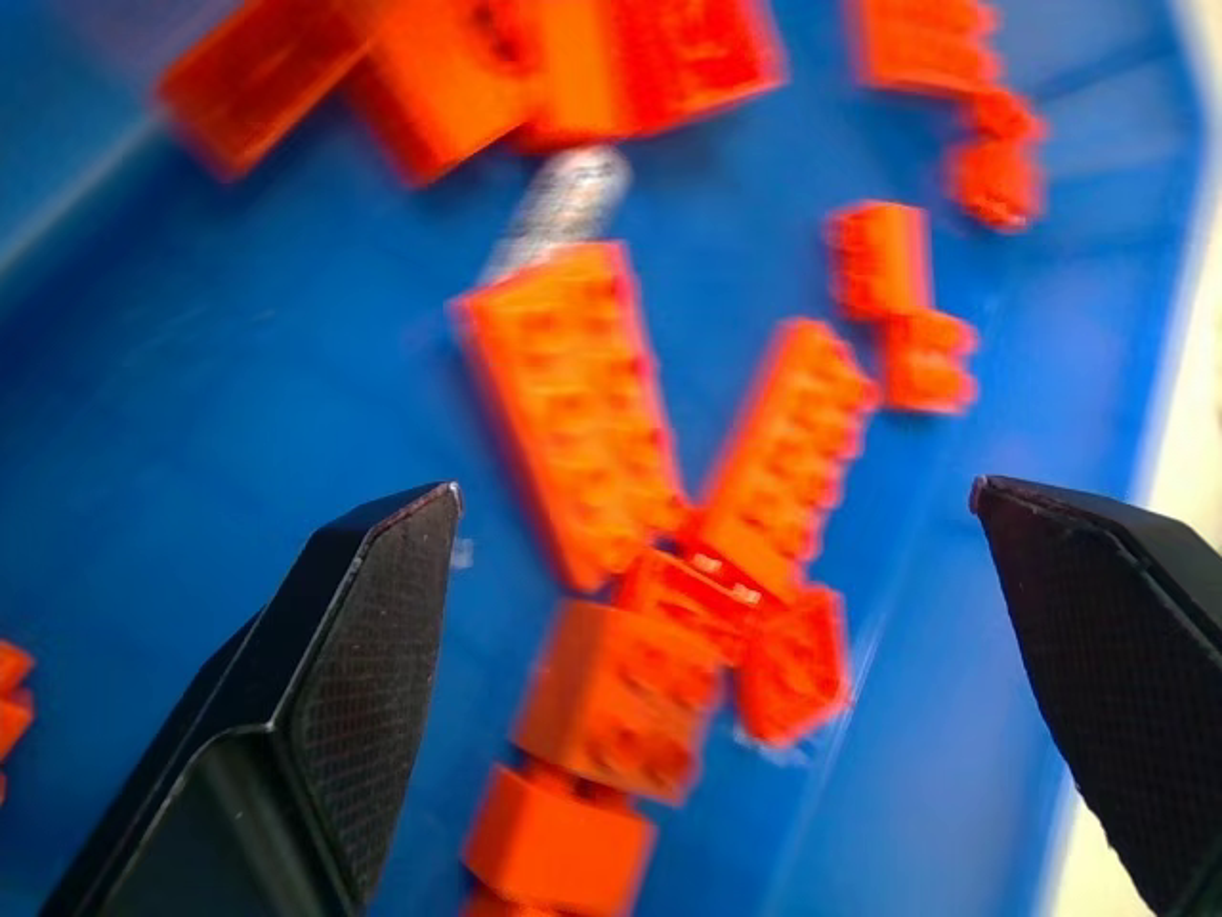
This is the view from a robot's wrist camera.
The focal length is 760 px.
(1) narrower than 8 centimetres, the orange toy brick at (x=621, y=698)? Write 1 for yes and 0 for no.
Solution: 1
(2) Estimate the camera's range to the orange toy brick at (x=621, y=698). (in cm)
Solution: 13.5 centimetres from the camera.
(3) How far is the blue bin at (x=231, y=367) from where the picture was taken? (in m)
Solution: The camera is 0.113 metres from the blue bin at (x=231, y=367).
